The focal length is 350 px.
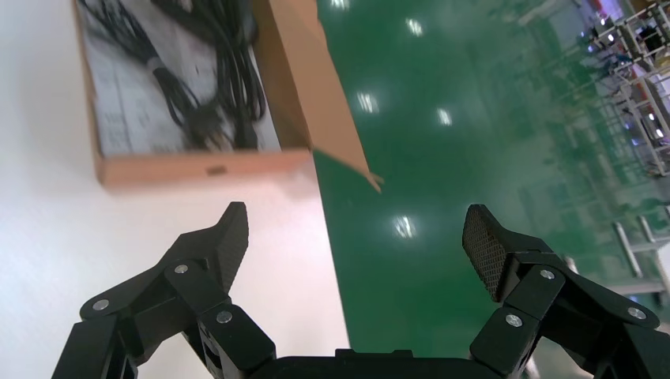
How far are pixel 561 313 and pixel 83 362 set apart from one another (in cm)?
12.1

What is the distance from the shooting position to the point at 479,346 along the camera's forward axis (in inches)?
3.01

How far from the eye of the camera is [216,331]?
79mm

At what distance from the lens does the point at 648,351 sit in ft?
0.26

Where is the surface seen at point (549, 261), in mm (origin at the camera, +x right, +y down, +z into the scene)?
(69, 22, 111)

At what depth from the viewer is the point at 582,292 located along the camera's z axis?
97mm

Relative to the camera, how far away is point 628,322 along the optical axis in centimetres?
8.6

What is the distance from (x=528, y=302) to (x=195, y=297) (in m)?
0.09

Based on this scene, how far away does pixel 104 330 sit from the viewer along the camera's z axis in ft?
0.26

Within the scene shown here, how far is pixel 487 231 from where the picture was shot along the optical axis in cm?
13.2

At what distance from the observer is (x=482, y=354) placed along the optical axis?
0.07 meters

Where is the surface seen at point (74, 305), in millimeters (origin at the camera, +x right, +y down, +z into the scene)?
(-196, 83, 254)

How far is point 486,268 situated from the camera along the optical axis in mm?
134

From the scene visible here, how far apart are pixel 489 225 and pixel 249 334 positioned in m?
0.10

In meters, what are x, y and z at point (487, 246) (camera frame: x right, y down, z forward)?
(0.058, 0.021, 0.132)
